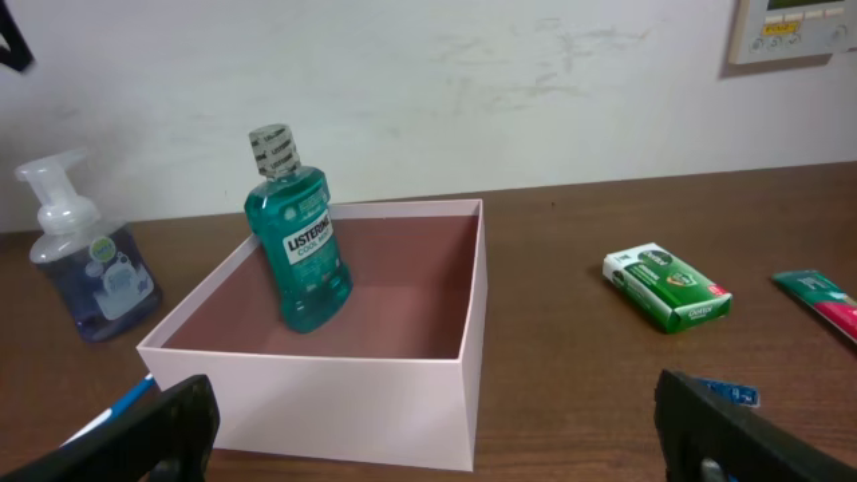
[request] is the gripper right of the bottle at pixel (85,253)
Reply YES or NO.
[reply] YES
[request] Tell me whether the jaws would still fall short of the bottle at pixel (85,253) once pushed 62 cm along their axis. Reply YES or NO.
[reply] NO
